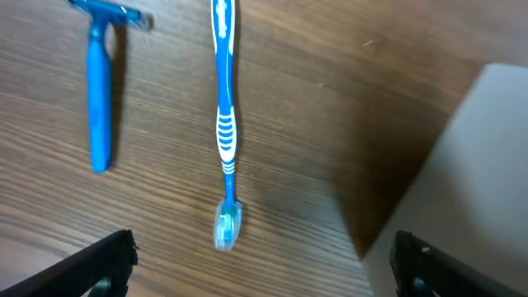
Which way, right or left in the image, would the blue toothbrush seen at (228, 219) be shoved if the blue razor seen at (107, 12) were pushed straight into it?
Right
Which direction, left or right, is a sideways-moving arm going if it passes over the blue toothbrush seen at (228, 219) before the blue razor seen at (107, 12)?
Left
